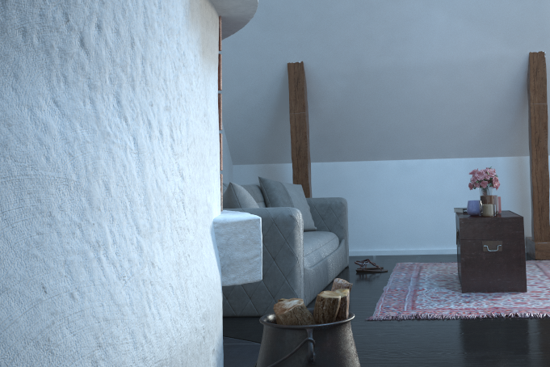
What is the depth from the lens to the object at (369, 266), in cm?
594.9
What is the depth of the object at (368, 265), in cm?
610.8
